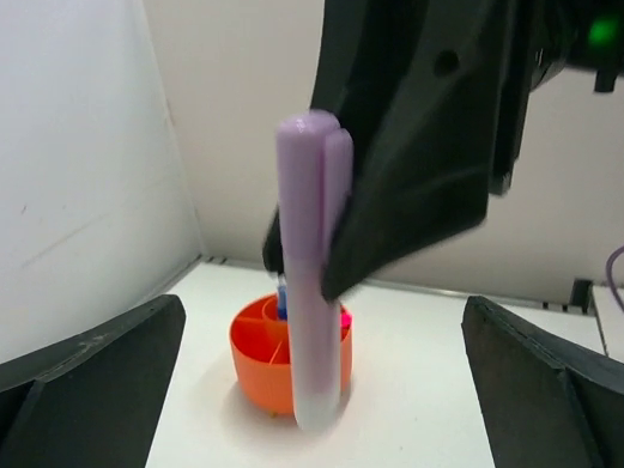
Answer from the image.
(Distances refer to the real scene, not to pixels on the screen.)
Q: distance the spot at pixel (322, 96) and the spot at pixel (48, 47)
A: Estimated: 65.7 cm.
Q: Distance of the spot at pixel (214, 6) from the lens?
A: Depth: 78.2 cm.
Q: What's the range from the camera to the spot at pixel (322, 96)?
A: 16.1 cm or so.
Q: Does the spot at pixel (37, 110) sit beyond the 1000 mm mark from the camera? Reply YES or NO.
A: NO
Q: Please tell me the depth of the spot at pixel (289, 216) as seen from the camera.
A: It's about 13.2 cm away.
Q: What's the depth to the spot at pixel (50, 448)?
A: Maybe 8.5 cm.
